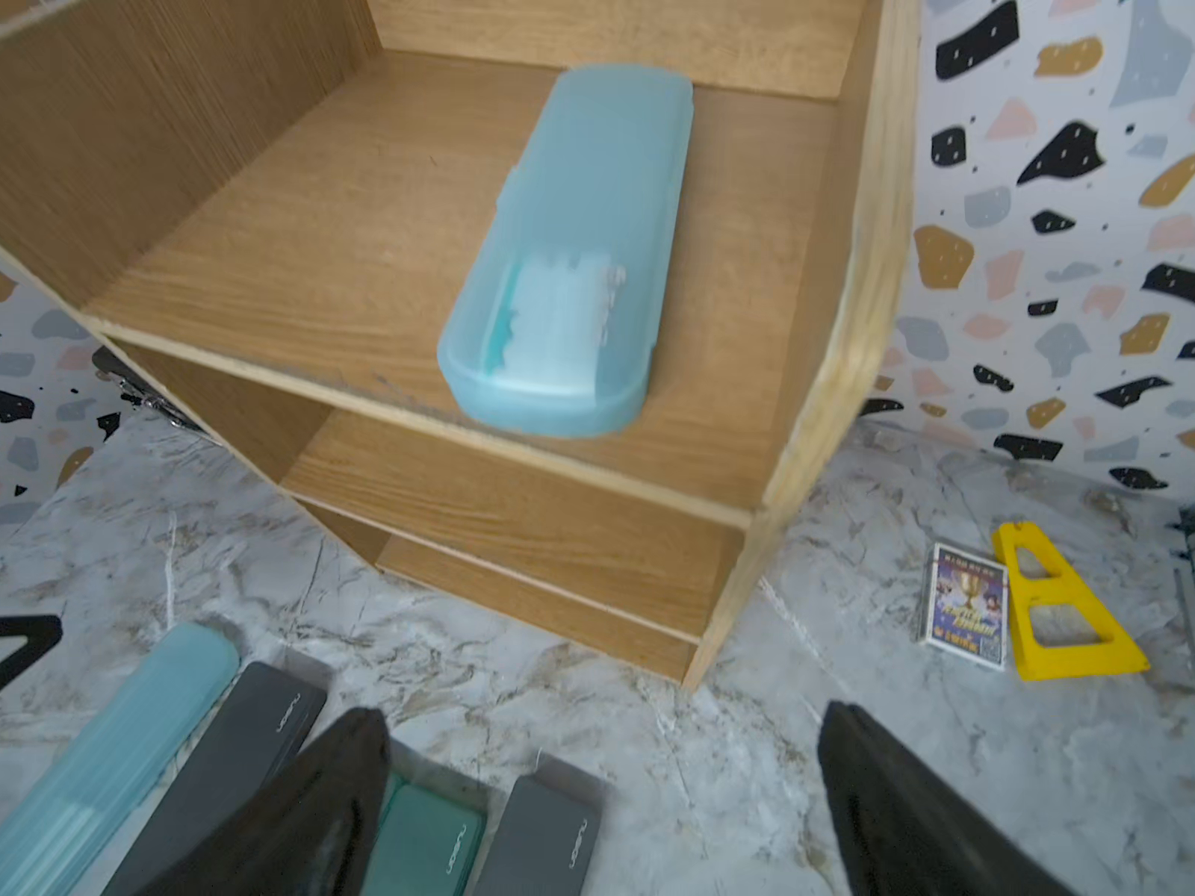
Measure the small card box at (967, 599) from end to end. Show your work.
True size ≈ 8.9 cm
Opposite edges: (960, 656), (974, 553)
Apparent size = √((974 - 960)² + (656 - 553)²) = 104 px
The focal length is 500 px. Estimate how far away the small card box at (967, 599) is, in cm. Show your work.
Distance = focal length · true size / apparent size = 500 · 8.9 / 104 = 42.8 cm
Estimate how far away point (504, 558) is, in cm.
31.7
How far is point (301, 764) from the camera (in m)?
0.077
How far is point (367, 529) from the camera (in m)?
0.458
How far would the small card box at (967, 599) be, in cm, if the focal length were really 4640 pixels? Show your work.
Distance = focal length · true size / apparent size = 4640 · 8.9 / 104 = 397.1 cm
